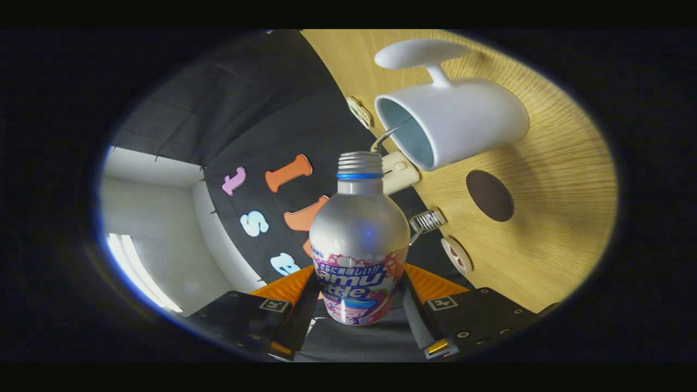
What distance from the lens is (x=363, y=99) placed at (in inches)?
17.21

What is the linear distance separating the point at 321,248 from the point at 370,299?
0.175 feet

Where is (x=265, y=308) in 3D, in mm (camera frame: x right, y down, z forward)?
(-44, 61, 66)

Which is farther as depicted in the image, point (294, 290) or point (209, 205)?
point (209, 205)

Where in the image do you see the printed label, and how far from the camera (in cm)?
(357, 286), 10.0 cm

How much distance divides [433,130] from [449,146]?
15 millimetres

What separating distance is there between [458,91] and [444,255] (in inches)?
36.14

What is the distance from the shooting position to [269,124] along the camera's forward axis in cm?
80.5

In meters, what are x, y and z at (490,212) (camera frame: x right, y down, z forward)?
(0.211, 0.016, 0.215)

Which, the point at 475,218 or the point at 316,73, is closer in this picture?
the point at 475,218

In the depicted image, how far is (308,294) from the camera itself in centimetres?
10.4

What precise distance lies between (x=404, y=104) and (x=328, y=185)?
0.75 metres

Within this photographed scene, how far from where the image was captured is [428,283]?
0.328 feet

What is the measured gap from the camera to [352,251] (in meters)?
0.09

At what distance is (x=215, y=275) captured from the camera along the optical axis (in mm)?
1128

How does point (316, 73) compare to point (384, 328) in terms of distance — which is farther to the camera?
point (384, 328)

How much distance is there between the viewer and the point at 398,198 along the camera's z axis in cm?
78.7

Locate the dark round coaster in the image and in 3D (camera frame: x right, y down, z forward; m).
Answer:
(489, 195), at (0.192, -0.013, 0.197)

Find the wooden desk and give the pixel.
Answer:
[555,163]

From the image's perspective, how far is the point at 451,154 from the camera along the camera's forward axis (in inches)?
3.67
